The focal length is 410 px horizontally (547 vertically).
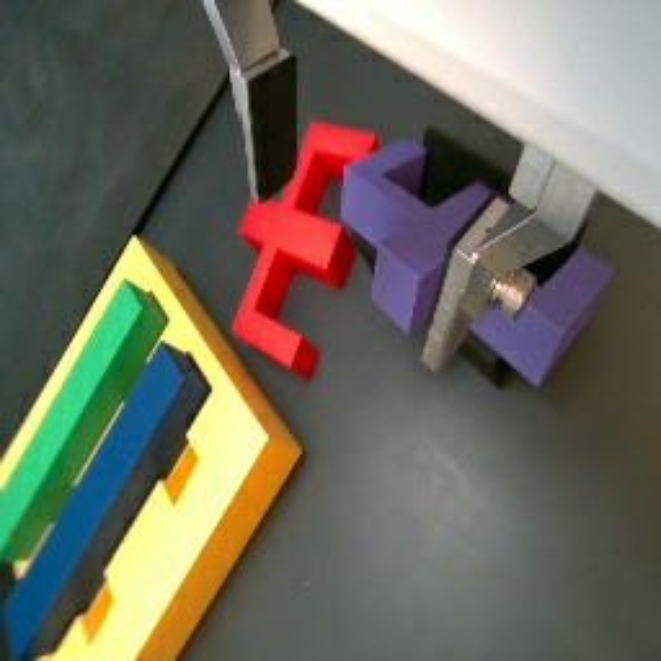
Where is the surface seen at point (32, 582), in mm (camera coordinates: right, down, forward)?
(-218, 140, 301)

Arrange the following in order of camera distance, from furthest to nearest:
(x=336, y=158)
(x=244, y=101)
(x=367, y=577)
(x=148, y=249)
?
(x=148, y=249), (x=336, y=158), (x=367, y=577), (x=244, y=101)

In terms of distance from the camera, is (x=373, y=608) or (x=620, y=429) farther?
(x=373, y=608)

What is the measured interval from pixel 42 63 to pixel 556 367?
21.01 inches

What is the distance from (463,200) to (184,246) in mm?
301

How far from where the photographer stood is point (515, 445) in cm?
25.8

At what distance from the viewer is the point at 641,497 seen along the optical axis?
225mm

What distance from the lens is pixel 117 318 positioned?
33.1cm

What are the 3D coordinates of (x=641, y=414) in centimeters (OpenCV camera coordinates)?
(18.6, 3.6, 23.4)

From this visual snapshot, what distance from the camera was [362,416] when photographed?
1.008 ft

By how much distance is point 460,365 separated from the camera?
0.28 m

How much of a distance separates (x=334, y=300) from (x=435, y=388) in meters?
0.10

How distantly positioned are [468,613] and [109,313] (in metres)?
0.32

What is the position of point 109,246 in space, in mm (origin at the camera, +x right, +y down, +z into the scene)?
(-250, -76, 471)

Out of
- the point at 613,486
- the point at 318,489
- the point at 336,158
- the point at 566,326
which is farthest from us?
the point at 336,158

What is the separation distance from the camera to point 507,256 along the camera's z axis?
10.3 centimetres

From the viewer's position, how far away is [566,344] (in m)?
0.23

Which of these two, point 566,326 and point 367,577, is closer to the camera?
point 566,326

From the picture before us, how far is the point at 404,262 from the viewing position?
0.22m

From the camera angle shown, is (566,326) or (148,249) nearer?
(566,326)

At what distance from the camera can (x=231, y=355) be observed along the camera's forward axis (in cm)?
35.3

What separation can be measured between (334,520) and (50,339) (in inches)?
15.21

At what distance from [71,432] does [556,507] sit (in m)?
0.36
